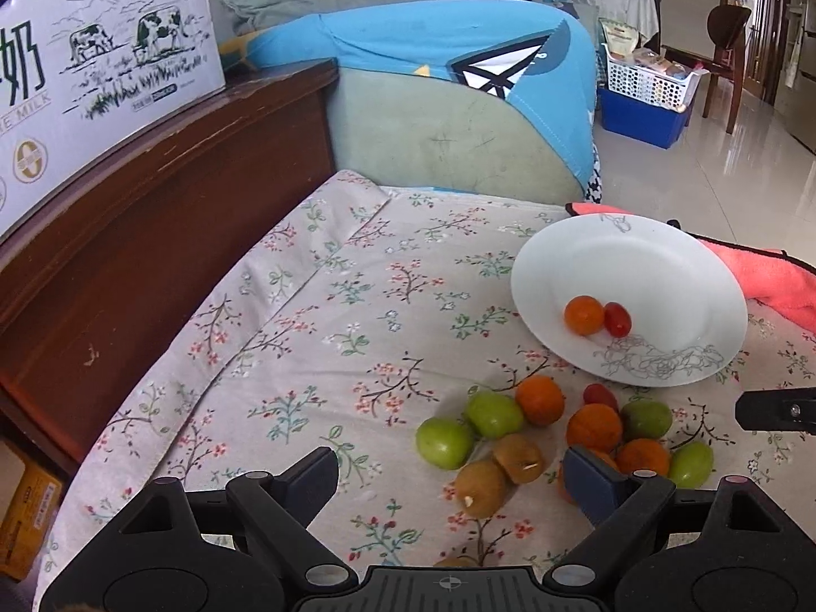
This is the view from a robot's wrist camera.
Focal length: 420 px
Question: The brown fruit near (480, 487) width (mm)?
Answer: Somewhere near 27 millimetres.

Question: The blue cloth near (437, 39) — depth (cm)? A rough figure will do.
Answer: Its depth is about 36 centimetres.

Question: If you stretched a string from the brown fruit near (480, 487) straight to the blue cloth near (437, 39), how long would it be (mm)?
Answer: I'd say 437 millimetres.

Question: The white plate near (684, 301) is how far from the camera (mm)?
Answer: The camera is 325 millimetres from the white plate near (684, 301).

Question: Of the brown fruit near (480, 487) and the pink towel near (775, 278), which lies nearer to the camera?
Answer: Looks like the brown fruit.

